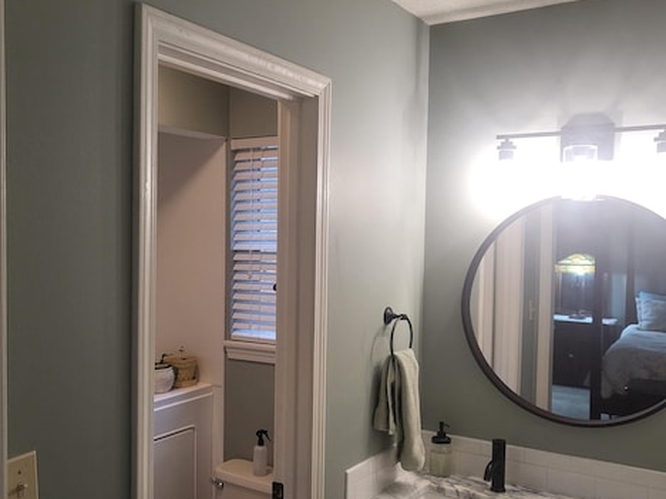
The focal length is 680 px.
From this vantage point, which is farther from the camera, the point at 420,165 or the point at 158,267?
the point at 158,267

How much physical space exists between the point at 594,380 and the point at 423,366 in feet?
2.00

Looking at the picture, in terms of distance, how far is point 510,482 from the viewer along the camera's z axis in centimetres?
243

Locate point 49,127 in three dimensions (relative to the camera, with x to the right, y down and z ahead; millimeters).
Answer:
(-506, -218, 1181)

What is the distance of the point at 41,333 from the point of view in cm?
117

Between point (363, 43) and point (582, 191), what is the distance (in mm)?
869

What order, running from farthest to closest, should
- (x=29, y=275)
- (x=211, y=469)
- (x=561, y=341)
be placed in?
(x=211, y=469) → (x=561, y=341) → (x=29, y=275)

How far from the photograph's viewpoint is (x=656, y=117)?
2.24m

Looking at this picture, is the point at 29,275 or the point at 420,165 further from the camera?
the point at 420,165

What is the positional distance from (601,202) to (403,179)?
664 millimetres

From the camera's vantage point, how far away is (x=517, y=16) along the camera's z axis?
8.07 ft

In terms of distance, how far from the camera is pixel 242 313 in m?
3.20

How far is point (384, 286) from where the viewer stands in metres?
2.37

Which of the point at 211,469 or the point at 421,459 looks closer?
the point at 421,459

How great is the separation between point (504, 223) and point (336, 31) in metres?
0.93

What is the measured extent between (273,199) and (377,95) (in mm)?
967

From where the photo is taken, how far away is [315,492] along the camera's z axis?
1.99 m

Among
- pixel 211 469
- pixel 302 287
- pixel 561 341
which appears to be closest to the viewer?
pixel 302 287

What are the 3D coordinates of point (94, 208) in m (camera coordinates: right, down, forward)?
(-0.46, -0.08, 1.27)

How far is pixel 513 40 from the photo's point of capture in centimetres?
247

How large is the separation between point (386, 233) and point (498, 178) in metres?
0.48

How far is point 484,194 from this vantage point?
8.29 feet

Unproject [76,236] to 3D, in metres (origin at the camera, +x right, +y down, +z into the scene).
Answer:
(-0.48, -0.02, 1.23)
